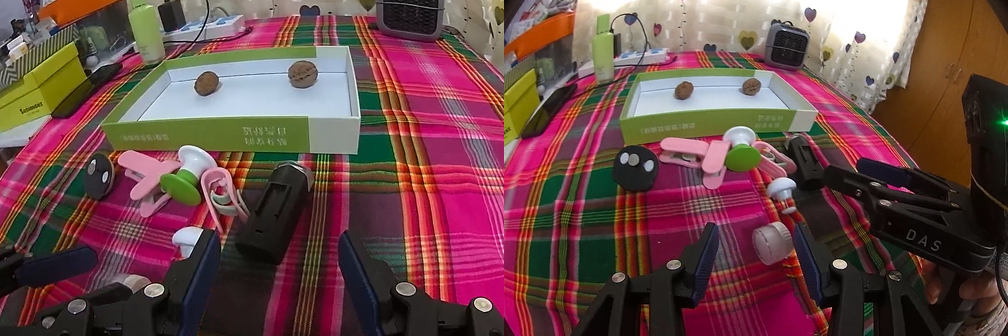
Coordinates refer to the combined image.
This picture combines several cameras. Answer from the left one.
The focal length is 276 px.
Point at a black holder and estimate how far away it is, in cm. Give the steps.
Pixel: (274, 211)
Edges: (257, 202), (297, 223)
Apparent size = √((297 - 257)² + (223 - 202)²) = 45 px
Actual size ≈ 2.7 cm
Depth = focal length × actual size / apparent size = 276 × 2.7 / 45 = 16.6 cm
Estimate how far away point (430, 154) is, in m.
0.199
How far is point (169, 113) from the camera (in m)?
0.292
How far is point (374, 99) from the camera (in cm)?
26.2
